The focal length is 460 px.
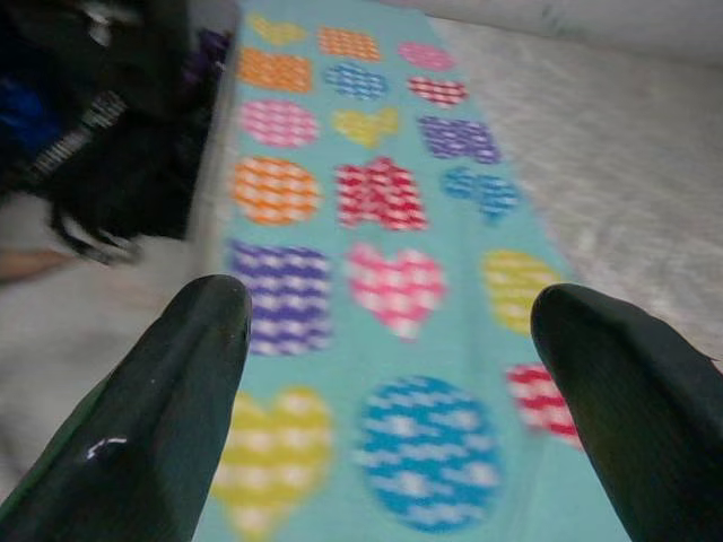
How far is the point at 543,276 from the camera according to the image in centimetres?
41.0

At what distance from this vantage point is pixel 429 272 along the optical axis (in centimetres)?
38.1

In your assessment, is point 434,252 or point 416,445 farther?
point 434,252

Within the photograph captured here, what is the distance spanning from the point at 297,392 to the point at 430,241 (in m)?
0.188

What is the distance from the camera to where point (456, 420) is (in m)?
0.294

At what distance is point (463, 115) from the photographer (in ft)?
1.970

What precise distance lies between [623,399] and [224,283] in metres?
0.074

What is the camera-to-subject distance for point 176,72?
0.693 metres

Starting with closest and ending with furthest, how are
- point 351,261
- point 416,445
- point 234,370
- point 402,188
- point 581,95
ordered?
point 234,370
point 416,445
point 351,261
point 402,188
point 581,95

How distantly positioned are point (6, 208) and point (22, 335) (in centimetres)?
25.1

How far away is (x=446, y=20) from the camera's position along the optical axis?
859 millimetres

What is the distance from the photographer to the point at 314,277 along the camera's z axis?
0.351 metres

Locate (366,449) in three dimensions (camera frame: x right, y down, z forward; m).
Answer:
(-0.002, 0.105, 0.270)

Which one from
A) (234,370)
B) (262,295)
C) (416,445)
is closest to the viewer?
(234,370)

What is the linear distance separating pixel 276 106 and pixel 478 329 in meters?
0.335

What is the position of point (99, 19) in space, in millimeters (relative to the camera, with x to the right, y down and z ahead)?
(-360, -336, 609)

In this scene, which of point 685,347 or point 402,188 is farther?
point 402,188

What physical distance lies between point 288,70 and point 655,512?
1.983ft

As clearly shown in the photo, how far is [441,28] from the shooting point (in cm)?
82.3

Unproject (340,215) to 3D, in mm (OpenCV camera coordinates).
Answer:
(-25, -50, 407)

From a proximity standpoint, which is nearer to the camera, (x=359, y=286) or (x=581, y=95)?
(x=359, y=286)

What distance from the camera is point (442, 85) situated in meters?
0.653

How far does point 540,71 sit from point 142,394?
0.873 m
